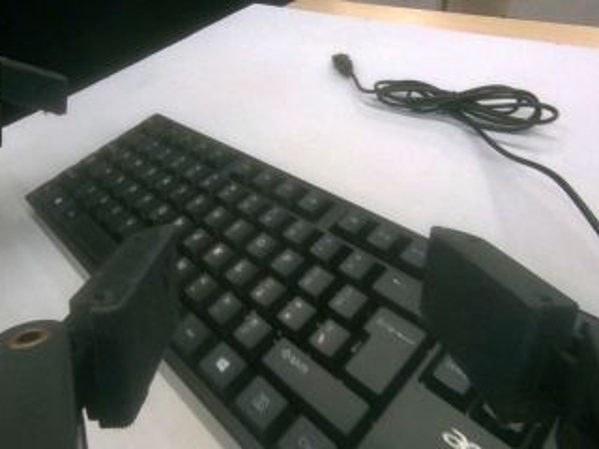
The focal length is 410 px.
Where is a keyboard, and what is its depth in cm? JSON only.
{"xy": [304, 354], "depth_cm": 16.9}
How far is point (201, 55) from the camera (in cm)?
48.4
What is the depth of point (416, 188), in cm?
25.7
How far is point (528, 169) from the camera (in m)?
0.249
